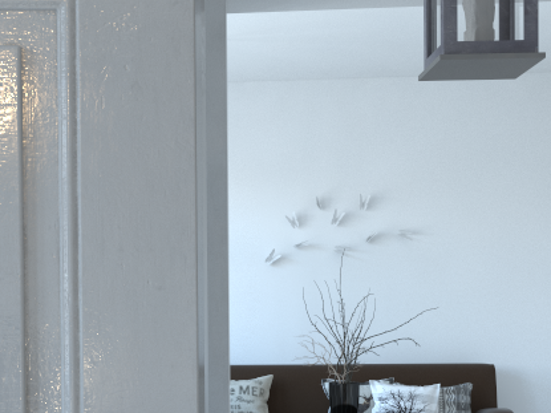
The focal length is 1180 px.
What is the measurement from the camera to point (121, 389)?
1.20 m

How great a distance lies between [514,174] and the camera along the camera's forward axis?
8.42 m

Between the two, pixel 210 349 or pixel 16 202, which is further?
pixel 210 349

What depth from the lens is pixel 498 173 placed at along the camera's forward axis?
8.43 m

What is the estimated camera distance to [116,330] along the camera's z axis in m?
1.21

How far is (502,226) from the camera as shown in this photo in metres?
8.39

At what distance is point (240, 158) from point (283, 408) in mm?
1777

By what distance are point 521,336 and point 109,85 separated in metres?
7.40

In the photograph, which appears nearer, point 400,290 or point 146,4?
point 146,4

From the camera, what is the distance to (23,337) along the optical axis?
1.19 meters

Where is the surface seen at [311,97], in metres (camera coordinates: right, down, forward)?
(0.24, -0.75, 8.44)

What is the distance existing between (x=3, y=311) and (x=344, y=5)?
11.6ft

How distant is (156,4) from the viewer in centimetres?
125

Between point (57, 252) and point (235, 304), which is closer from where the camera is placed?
point (57, 252)

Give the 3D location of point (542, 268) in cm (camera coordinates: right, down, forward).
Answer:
(181, 44, 837)

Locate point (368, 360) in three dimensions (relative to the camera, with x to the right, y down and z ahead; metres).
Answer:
(0.64, 1.07, 8.27)

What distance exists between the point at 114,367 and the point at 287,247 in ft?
23.4

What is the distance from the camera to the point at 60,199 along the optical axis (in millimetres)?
1218

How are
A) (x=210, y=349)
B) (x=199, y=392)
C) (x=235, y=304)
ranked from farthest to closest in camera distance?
(x=235, y=304), (x=210, y=349), (x=199, y=392)

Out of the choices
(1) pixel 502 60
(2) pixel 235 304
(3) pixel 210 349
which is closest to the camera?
(1) pixel 502 60

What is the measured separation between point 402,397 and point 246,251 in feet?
4.98

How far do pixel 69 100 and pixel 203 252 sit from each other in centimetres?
41

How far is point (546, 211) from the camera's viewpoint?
840 cm
